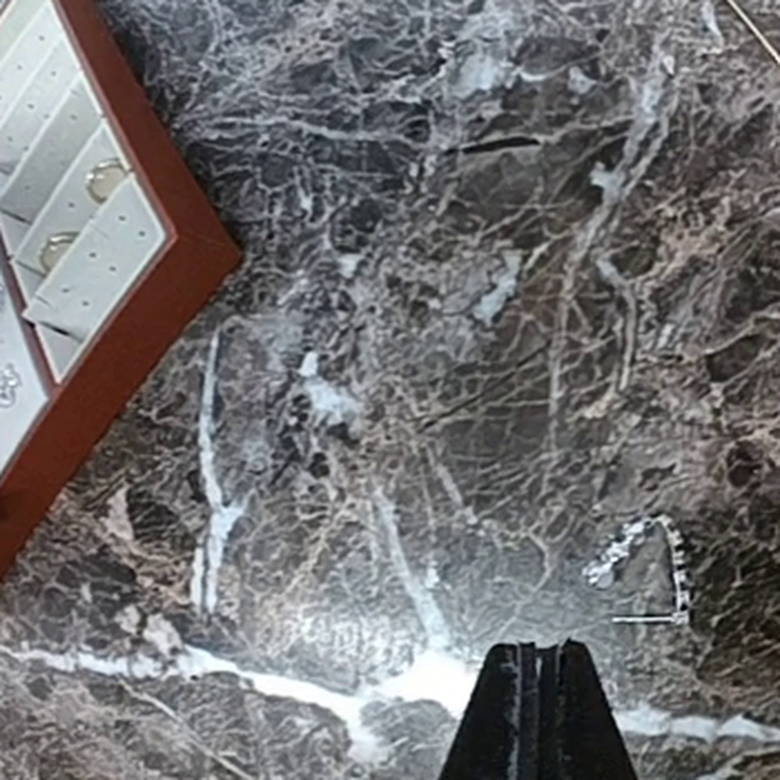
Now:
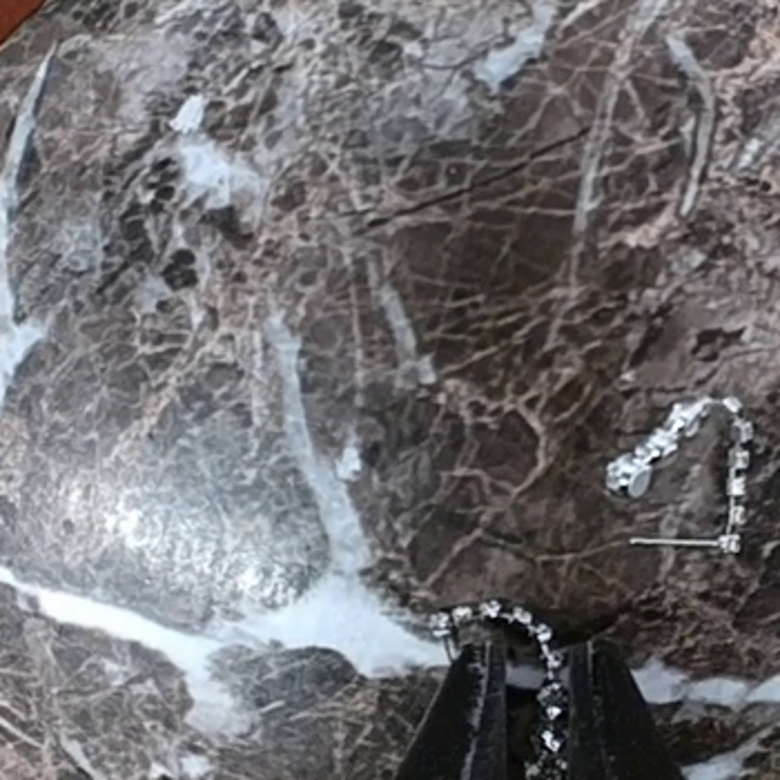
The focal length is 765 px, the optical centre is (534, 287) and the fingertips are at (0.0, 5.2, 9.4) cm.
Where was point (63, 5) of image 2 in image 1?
[219, 296]
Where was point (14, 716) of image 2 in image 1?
[239, 762]
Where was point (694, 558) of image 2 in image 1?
[660, 629]
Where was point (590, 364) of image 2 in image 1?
[571, 501]
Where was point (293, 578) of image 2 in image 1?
[405, 654]
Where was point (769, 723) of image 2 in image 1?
[739, 752]
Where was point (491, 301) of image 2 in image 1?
[504, 467]
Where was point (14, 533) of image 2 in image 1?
[235, 639]
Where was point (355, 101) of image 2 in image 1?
[405, 345]
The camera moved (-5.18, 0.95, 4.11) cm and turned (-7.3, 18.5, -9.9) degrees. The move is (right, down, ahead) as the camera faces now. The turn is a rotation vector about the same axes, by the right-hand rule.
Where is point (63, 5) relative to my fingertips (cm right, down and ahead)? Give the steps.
In image 1: (219, 296)
Lens distortion: too large to triangulate
Estimated depth ≈ 10.4 cm
Right of the camera ≈ -7.8 cm
Down from the camera ≈ -4.6 cm
From the fingertips = (right, down, depth) - fingertips = (-7.8, -4.6, 10.4) - (0.0, 5.2, 9.4) = (-7.8, -9.8, 1.0) cm
Between the fingers? no
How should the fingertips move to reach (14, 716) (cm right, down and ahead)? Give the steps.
In image 1: (239, 762)
Lens distortion: too large to triangulate
Estimated depth ≈ 9.4 cm
Right of the camera ≈ -8.8 cm
Down from the camera ≈ 7.3 cm
From the fingertips = (right, down, depth) - fingertips = (-8.8, 7.3, 9.4) - (0.0, 5.2, 9.4) = (-8.8, 2.1, 0.0) cm
Between the fingers? no
